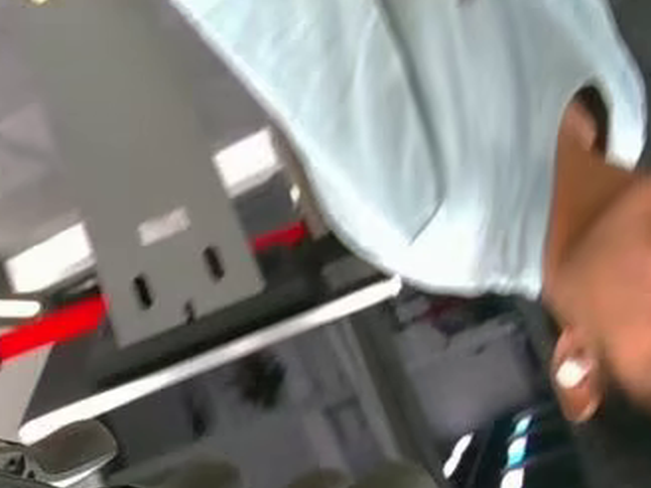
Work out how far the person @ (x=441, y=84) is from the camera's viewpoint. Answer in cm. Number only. 59
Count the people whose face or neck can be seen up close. There is one person.
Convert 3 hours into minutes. Three hours is 180 minutes.
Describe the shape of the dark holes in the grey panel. Small, elongated slots
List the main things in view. Person, grey panel with slots, red strips, bright lights, long white bar
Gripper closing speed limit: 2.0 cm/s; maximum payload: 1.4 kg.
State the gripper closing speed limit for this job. 2.0 cm/s
